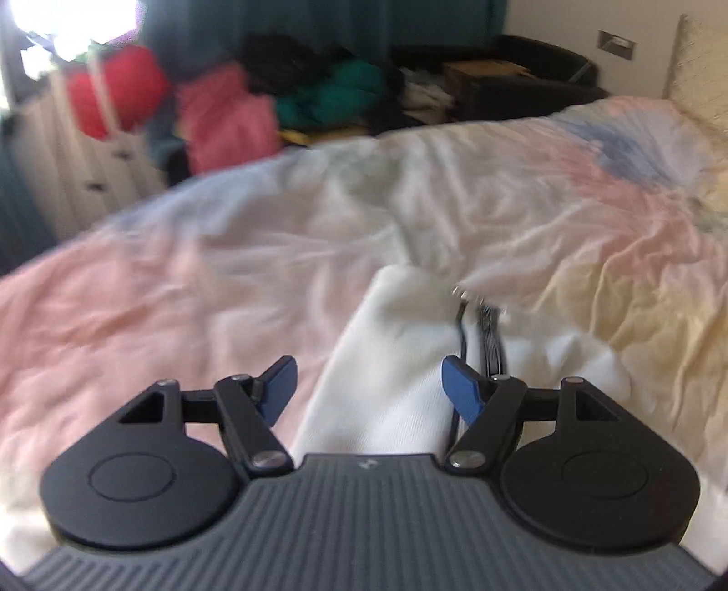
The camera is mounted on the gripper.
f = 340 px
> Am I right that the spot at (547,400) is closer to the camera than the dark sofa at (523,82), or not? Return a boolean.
true
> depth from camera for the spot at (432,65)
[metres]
1.204
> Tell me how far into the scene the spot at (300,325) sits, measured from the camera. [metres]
0.245
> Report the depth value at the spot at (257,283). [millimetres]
267
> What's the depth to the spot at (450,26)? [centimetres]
114.6
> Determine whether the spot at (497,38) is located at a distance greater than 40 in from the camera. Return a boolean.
true
